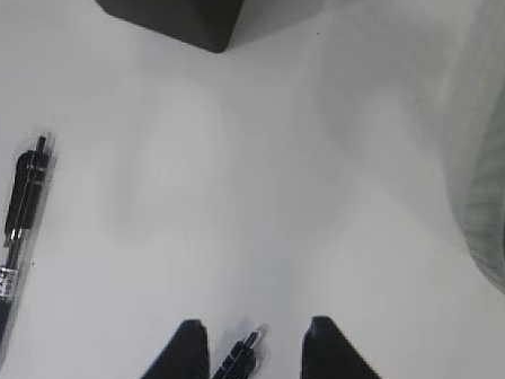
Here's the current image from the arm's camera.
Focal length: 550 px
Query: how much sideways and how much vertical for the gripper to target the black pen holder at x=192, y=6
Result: 0.8 inches to the left; 2.3 inches up
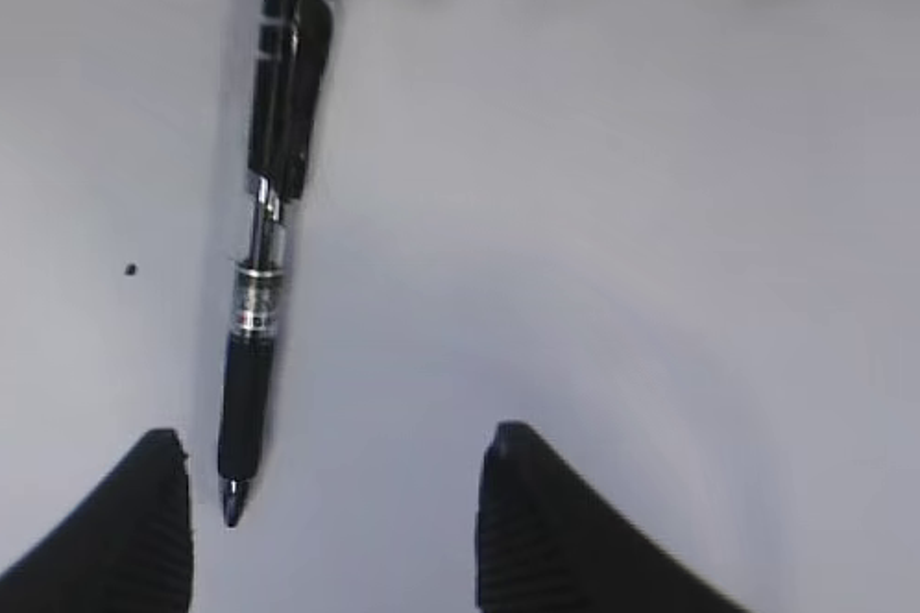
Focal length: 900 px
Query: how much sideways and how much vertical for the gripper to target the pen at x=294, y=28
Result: 0.2 inches to the left; 1.5 inches up
